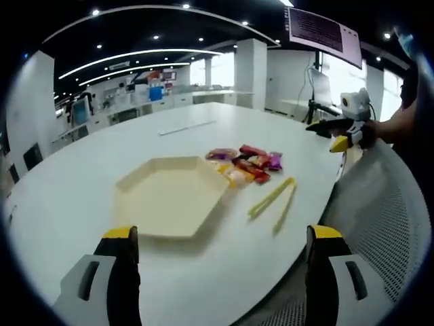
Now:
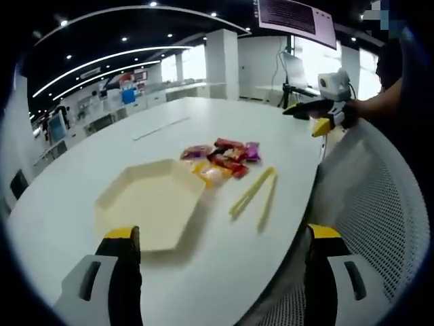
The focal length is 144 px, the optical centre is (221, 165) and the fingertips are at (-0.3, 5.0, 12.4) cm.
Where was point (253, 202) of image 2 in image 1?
[271, 207]
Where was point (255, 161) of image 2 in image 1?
[277, 170]
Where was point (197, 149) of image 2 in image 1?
[223, 151]
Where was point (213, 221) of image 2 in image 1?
[232, 218]
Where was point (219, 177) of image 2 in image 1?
[242, 180]
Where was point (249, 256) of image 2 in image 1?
[261, 256]
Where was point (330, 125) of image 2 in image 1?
[348, 143]
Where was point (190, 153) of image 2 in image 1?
[216, 155]
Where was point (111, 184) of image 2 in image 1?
[134, 171]
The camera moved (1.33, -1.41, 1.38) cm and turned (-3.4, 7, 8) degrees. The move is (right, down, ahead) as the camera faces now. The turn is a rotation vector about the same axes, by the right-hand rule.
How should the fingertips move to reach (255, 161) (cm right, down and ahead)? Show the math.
Match in image 1: (277, 170)
Lens distortion: small
Corrected for the turn = (277, 170) rotated by (3.4, -7, -8) degrees = (257, 155)
Parallax in y = 155 - 161 = -6 px, too small to triangulate
Depth by eye ~ 33.1 cm
Right of the camera = (x - centre x) * depth / focal length = (255 - 221) * 33.1 / 144 = 7.8 cm
Down from the camera = (y - centre y) * depth / focal length = (161 - 165) * 33.1 / 144 = -0.9 cm
Offset = (right, down, depth) - fingertips = (7.8, -0.9, 33.1) - (-0.3, 5.0, 12.4) = (8.1, -5.9, 20.7) cm
Between the fingers? no
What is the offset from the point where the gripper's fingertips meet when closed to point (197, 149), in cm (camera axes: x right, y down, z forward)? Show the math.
Match in image 1: (223, 151)
Lens distortion: small
Corrected for the turn = (223, 151) rotated by (3.4, -7, -8) degrees = (203, 143)
Parallax in x = 203 - 197 = 6 px, too small to triangulate
Depth by eye ~ 34.7 cm
Right of the camera ~ -6.0 cm
Down from the camera ~ -4.1 cm
Offset = (right, down, depth) - fingertips = (-6.0, -4.1, 34.7) - (-0.3, 5.0, 12.4) = (-5.7, -9.1, 22.3) cm
Between the fingers? no
